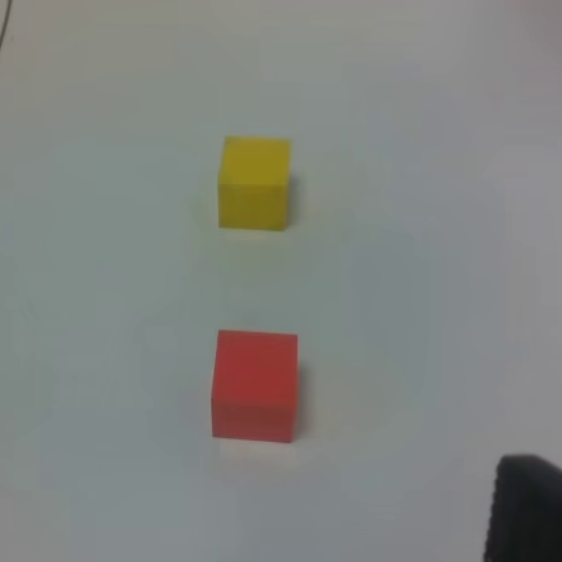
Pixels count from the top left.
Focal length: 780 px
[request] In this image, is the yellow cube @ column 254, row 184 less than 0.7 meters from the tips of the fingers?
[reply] Yes
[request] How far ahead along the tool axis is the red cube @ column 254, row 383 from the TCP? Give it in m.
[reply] About 0.229 meters
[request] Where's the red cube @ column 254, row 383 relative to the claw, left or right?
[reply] Right
